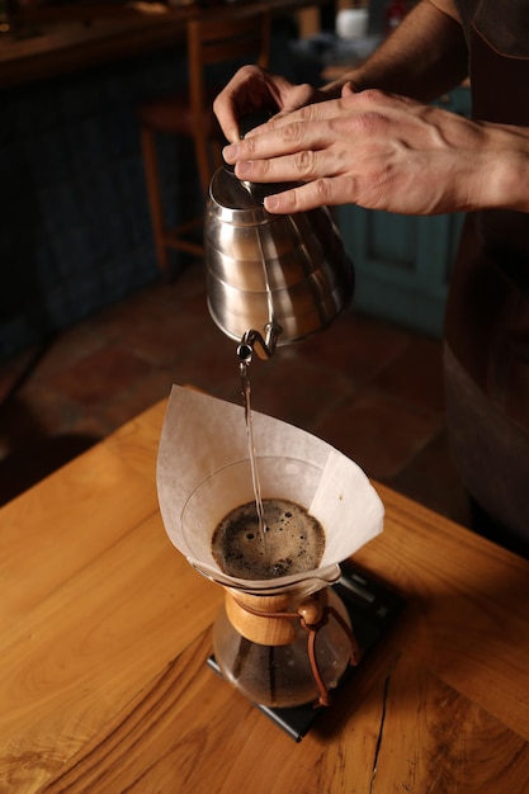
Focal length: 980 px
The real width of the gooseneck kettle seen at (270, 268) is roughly thirteen centimetres.
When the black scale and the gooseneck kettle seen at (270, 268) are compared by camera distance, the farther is the black scale.
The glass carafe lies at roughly sixty-nine centimetres from the camera.
